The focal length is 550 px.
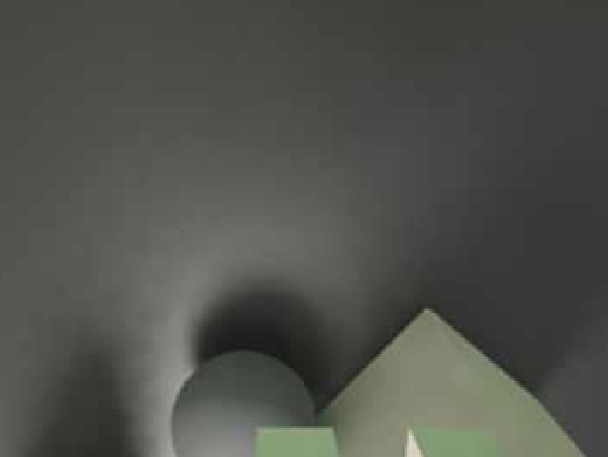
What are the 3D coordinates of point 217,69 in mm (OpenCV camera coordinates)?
(-30, -52, 189)

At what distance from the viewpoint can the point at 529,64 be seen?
0.635 ft

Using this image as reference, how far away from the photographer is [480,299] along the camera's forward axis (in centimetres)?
21.1

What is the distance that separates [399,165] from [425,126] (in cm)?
1.5

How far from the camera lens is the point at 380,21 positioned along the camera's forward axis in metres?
0.19

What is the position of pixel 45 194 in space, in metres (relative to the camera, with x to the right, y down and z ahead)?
(-0.094, -0.012, 0.195)

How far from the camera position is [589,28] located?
0.630 ft

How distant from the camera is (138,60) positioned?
188 mm

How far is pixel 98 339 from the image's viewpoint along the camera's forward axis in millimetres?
208

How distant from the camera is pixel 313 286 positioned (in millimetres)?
207

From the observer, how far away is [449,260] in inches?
8.14
